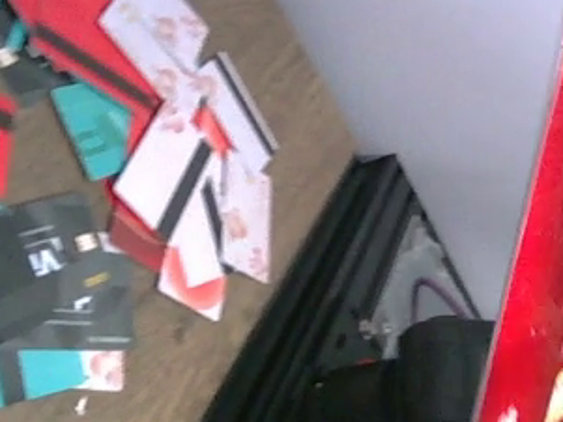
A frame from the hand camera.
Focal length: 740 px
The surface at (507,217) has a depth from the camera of 0.748 m.
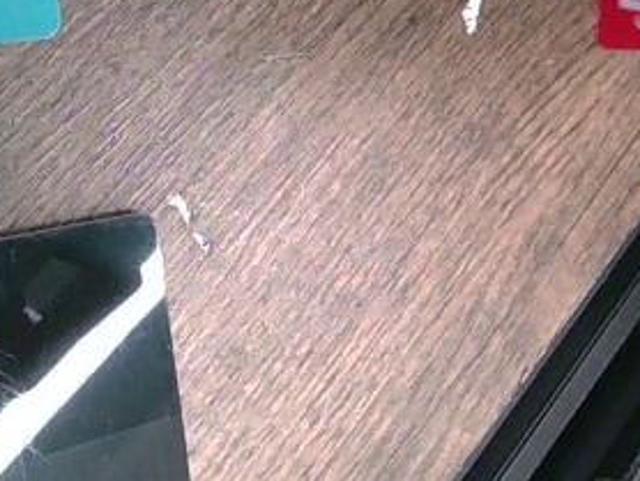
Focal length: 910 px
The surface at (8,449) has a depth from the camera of 0.140 m.
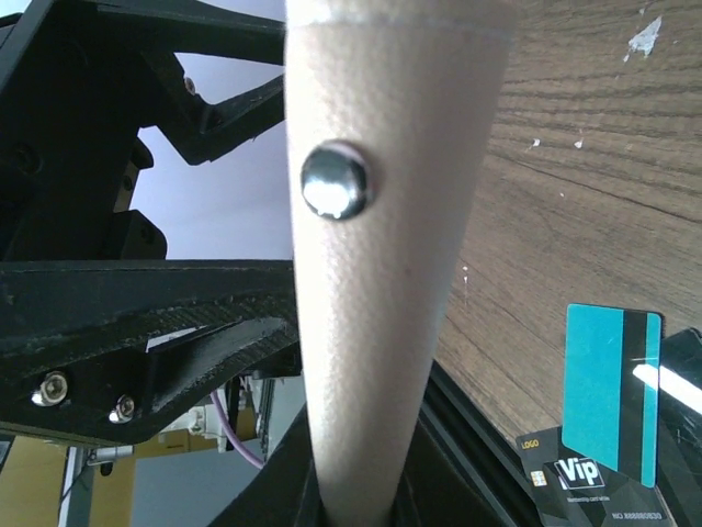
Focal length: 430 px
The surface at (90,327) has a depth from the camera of 0.073 m.
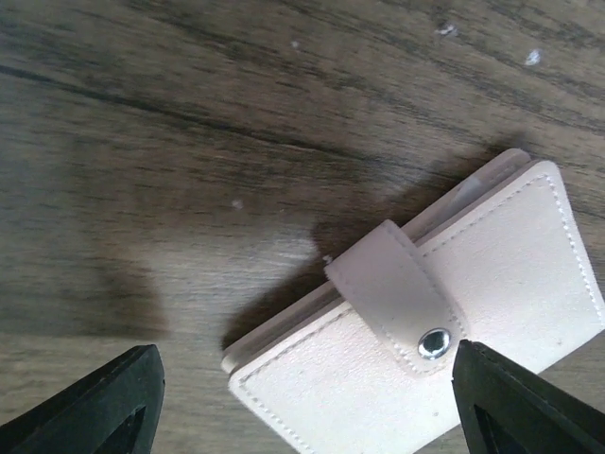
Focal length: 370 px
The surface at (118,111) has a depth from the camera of 0.078 m.
